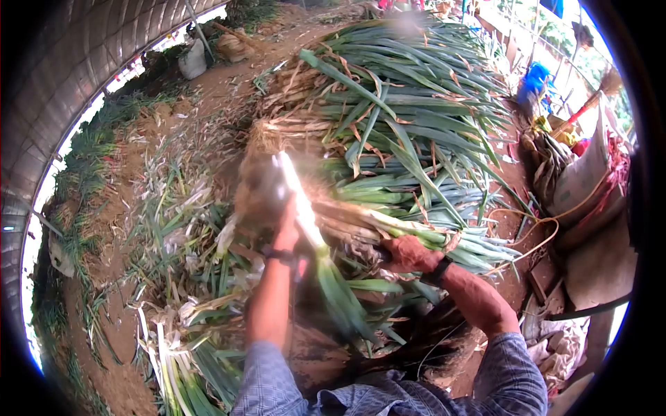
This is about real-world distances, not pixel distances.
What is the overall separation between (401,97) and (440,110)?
0.409 ft

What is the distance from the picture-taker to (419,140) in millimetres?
632

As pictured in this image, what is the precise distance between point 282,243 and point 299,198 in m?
0.13

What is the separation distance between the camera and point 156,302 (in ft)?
3.07

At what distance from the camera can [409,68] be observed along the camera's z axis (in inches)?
20.35

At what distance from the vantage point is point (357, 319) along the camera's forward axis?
53.3cm

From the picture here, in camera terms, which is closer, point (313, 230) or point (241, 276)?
point (313, 230)

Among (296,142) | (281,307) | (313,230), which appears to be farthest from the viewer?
(296,142)

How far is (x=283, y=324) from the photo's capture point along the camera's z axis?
0.36 meters

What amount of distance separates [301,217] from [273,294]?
8.35 inches

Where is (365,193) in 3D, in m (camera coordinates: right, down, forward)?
(0.138, -0.019, 0.624)

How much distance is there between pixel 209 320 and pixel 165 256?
1.815 feet

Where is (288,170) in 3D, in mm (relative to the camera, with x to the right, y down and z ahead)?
(-78, -75, 548)

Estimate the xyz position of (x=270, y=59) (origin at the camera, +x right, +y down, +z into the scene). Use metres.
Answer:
(-0.603, -1.733, 2.164)

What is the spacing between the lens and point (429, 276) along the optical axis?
1.220ft

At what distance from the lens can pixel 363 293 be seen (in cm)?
55.2

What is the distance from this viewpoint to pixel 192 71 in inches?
91.41

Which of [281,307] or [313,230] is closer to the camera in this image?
[281,307]

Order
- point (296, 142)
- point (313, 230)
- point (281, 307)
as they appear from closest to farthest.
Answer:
1. point (281, 307)
2. point (313, 230)
3. point (296, 142)

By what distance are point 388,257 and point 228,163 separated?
3.821 feet

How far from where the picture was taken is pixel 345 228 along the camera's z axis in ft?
1.91

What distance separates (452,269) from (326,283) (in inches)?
11.90
